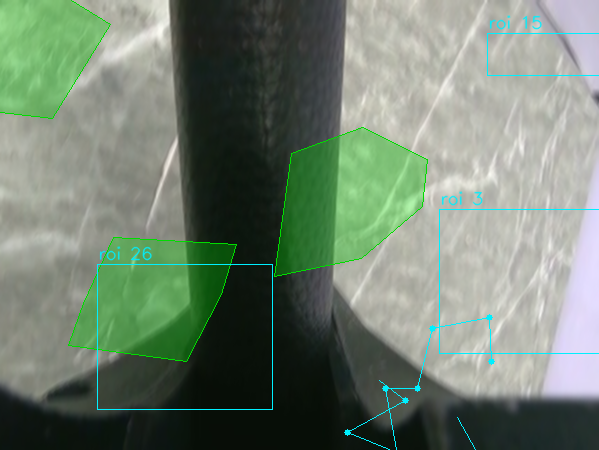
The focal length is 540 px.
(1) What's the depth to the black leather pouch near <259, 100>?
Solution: 84 mm
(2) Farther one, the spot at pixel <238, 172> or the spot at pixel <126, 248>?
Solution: The spot at pixel <126, 248>
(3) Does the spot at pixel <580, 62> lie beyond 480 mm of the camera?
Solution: Yes
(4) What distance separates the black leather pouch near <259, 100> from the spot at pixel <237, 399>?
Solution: 53 mm
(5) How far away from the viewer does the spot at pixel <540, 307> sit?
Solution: 674 mm
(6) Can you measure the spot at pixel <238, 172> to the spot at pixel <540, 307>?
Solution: 674 mm
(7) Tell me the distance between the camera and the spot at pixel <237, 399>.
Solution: 98 mm
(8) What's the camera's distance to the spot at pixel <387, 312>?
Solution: 473 mm
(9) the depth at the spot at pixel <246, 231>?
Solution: 90 mm
